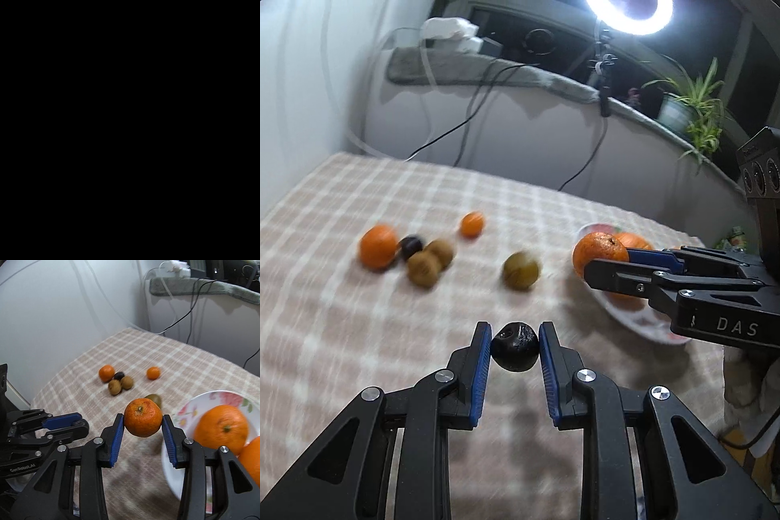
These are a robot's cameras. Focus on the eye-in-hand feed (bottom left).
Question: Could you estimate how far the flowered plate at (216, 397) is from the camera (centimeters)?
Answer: 15

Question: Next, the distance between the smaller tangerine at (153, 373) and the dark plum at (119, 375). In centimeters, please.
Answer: 7

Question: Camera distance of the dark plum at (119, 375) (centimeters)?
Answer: 26

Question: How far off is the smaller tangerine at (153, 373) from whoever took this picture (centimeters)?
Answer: 24

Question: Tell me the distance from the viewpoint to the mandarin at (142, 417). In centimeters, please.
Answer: 10

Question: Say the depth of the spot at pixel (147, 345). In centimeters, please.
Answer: 34

